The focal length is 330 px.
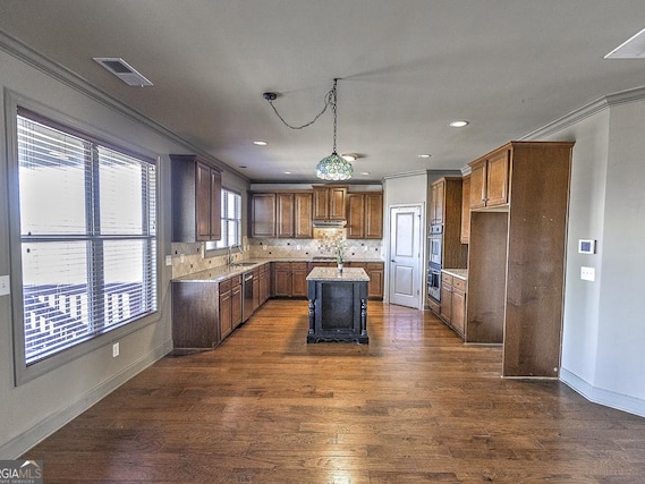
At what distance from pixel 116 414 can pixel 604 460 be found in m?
3.67

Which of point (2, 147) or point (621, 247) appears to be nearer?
point (2, 147)

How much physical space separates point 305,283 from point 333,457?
5.08 m

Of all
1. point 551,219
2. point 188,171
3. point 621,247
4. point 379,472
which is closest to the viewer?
point 379,472

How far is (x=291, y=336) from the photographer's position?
4790 millimetres

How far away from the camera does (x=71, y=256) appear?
275 cm

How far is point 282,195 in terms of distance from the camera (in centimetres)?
760

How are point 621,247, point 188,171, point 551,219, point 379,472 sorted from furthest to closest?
1. point 188,171
2. point 551,219
3. point 621,247
4. point 379,472

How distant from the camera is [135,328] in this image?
3515 mm

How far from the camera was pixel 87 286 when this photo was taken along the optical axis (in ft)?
9.59

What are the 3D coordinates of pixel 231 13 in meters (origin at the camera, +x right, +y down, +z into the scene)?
(-0.50, -1.26, 1.83)

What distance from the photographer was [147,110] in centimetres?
337

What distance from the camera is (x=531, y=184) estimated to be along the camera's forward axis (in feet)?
10.8

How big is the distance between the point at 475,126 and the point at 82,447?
4.59 metres

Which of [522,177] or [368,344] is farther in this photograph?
[368,344]

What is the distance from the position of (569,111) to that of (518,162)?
0.67 m

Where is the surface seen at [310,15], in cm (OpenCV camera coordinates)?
(-7, -125, 182)

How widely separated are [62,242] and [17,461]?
150 cm

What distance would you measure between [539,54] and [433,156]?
3085 millimetres

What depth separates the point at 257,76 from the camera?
256 cm

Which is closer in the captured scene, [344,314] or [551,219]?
[551,219]

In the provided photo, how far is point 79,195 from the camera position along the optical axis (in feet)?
9.36

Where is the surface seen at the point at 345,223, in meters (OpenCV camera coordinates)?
(0.52, -0.41, 7.49)
